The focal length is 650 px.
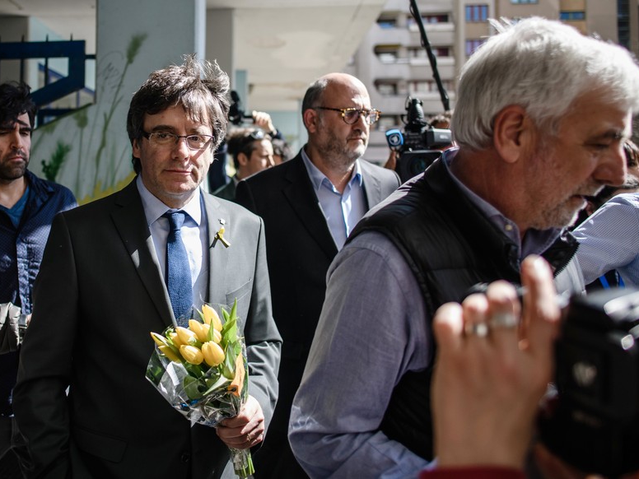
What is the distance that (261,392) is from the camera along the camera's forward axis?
2392 millimetres

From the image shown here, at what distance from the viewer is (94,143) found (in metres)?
5.20

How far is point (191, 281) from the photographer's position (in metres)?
2.40

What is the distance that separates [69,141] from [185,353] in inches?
153

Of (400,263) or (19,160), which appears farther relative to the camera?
(19,160)

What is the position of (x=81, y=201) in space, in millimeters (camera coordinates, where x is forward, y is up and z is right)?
(5224, 309, -1925)

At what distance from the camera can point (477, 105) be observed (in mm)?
1540

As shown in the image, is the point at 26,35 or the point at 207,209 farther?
the point at 26,35

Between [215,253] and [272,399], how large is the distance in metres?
0.60

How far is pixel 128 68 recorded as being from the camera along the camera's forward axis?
5.10m

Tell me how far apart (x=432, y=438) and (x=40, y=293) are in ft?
4.82

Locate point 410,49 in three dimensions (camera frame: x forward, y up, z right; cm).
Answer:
(6371, 1873, 898)

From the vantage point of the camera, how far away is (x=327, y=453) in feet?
4.76

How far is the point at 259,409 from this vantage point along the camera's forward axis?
228 cm

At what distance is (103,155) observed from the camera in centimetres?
517

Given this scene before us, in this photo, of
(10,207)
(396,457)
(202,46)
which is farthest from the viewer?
(202,46)

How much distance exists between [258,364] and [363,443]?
1.13m

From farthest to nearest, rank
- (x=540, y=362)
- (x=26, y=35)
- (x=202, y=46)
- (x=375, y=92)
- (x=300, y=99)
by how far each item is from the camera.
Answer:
(x=375, y=92)
(x=300, y=99)
(x=26, y=35)
(x=202, y=46)
(x=540, y=362)

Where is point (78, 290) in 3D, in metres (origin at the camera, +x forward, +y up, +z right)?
(2.23, -0.18, -0.83)

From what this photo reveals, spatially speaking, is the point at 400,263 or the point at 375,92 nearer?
the point at 400,263

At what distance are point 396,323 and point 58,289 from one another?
51.7 inches

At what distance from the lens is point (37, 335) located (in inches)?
85.6

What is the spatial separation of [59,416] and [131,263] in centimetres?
56
